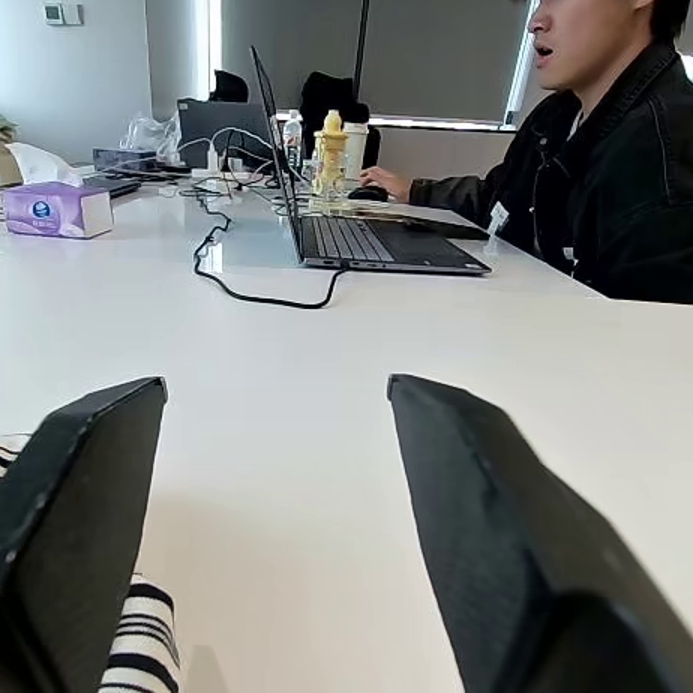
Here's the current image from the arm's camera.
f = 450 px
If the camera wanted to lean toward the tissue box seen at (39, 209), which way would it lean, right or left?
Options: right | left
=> left
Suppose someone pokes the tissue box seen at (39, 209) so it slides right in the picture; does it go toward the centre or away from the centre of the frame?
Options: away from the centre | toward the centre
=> toward the centre
